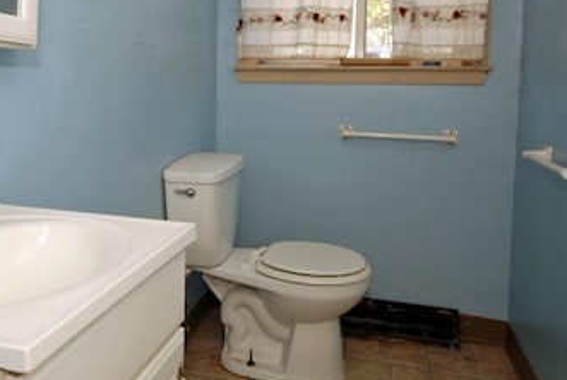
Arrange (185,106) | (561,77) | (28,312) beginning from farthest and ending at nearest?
(185,106) → (561,77) → (28,312)

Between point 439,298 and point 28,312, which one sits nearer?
point 28,312

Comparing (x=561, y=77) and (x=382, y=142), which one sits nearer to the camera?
(x=561, y=77)

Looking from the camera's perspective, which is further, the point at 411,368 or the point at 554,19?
the point at 411,368

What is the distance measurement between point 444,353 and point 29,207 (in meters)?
1.87

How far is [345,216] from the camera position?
2543 mm

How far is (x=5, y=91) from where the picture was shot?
3.57 feet

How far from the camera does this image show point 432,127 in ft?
7.93

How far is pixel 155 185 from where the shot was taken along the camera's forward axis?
1895mm

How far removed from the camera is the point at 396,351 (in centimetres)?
243

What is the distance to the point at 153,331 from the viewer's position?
90 centimetres

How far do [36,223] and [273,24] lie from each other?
1.72 metres

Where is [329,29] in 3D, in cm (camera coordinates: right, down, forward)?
(19, -70, 238)

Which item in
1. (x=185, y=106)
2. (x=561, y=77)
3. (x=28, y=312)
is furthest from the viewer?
(x=185, y=106)

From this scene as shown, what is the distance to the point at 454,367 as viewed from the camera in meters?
2.34

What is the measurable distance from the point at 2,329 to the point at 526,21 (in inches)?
88.2

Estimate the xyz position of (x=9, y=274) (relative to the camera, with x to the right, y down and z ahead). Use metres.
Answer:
(-0.48, 0.15, 0.92)

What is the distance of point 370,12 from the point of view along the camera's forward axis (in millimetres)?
2435

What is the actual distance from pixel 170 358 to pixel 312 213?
161 centimetres

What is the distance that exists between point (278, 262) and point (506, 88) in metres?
1.17

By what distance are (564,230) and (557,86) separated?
0.44m

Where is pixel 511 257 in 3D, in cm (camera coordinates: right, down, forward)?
(90, 26, 247)

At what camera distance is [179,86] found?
2073mm
